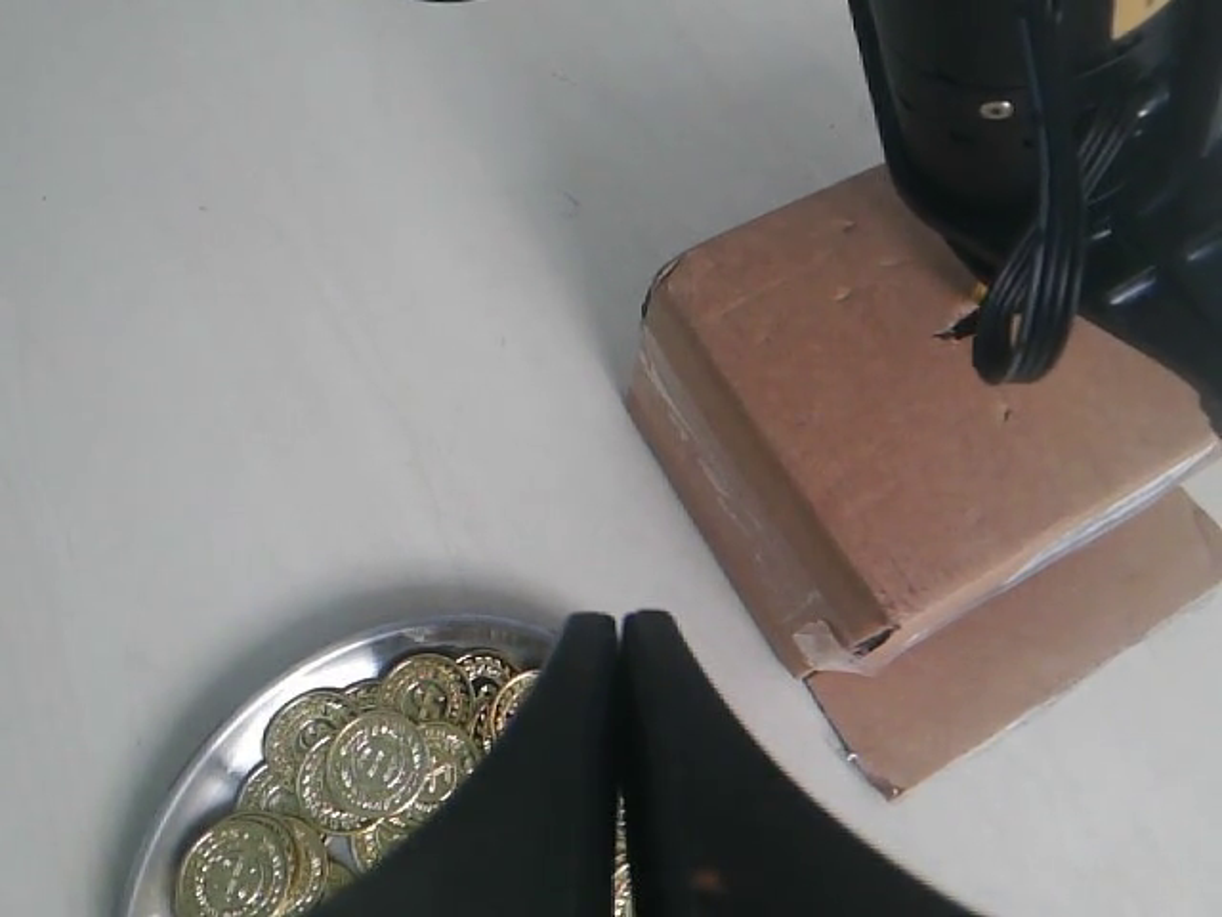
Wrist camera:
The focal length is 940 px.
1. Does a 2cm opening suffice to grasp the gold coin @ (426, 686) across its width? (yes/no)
No
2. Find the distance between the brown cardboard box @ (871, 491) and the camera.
27.9cm
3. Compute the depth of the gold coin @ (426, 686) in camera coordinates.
33.8cm
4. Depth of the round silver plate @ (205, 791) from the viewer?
31.8cm
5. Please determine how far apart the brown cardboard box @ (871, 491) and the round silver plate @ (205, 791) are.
24.0cm
